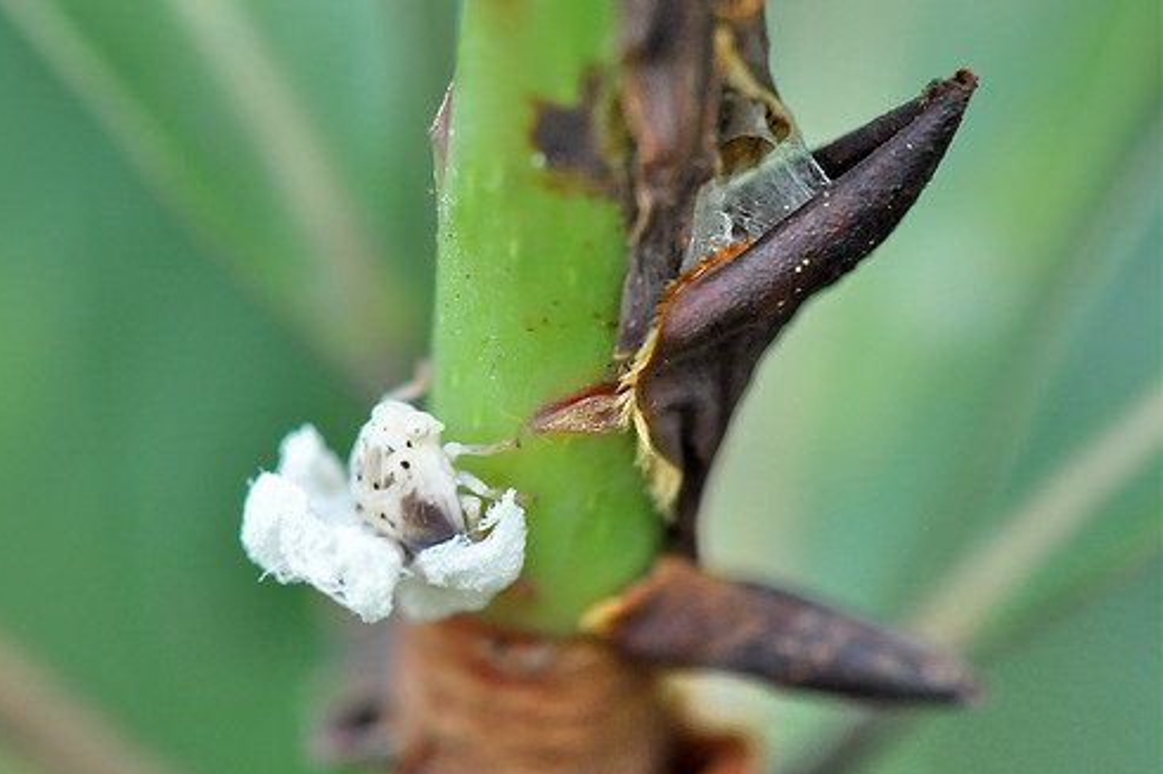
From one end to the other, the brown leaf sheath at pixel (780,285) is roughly eleven millimetres.
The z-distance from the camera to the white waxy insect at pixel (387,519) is seventy-two millimetres.
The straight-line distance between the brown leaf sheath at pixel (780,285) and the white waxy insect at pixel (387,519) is eleven millimetres.
